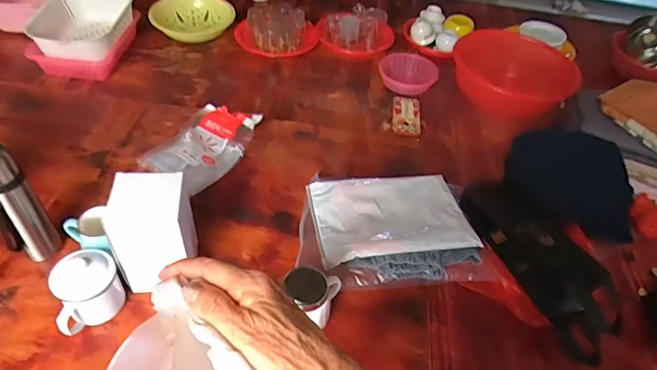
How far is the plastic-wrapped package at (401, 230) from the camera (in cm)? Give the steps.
Endpoints: (299, 250), (482, 244)
True size ≈ 36.7 cm
Apparent size = sqrt((482 - 299)^2 + (250 - 244)^2) = 183 px
Focal length ≈ 460 px
Distance from the camera = focal length * true size / apparent size = 460 * 36.7 / 183 = 92.3 cm
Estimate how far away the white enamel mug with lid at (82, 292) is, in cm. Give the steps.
Endpoints: (71, 252), (97, 325)
True size ≈ 12.6 cm
Apparent size = sqrt((97 - 71)^2 + (325 - 252)^2) = 77 px
Distance from the camera = focal length * true size / apparent size = 460 * 12.6 / 77 = 75.3 cm
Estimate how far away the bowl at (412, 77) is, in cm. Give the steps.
Endpoints: (379, 72), (439, 72)
True size ≈ 17.1 cm
Apparent size = 439 - 379 = 60 px
Distance from the camera = focal length * true size / apparent size = 460 * 17.1 / 60 = 131.1 cm
